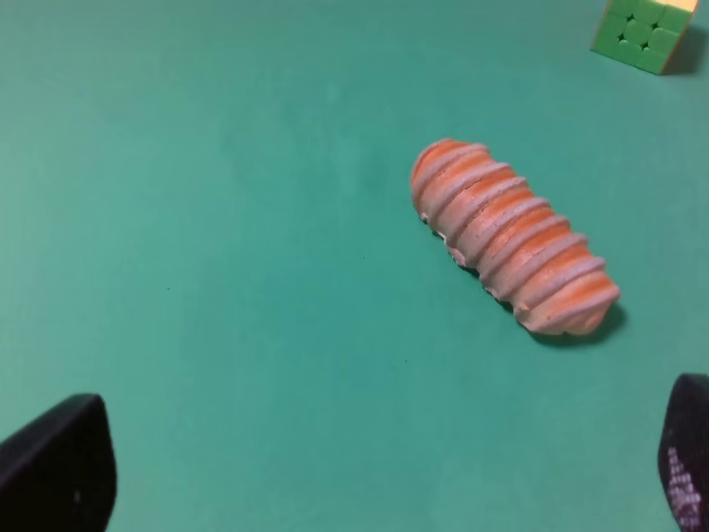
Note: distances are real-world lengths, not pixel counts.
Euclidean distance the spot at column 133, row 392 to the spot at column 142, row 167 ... 149 millimeters.
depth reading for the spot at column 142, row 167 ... 408 millimeters.
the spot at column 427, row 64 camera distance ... 483 millimeters.
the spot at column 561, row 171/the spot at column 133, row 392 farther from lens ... The spot at column 561, row 171.
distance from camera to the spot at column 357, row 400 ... 323 millimeters.
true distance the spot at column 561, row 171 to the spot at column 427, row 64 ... 129 millimeters.
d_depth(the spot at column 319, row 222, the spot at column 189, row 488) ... 95 millimeters.
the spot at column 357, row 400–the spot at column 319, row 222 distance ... 113 millimeters.
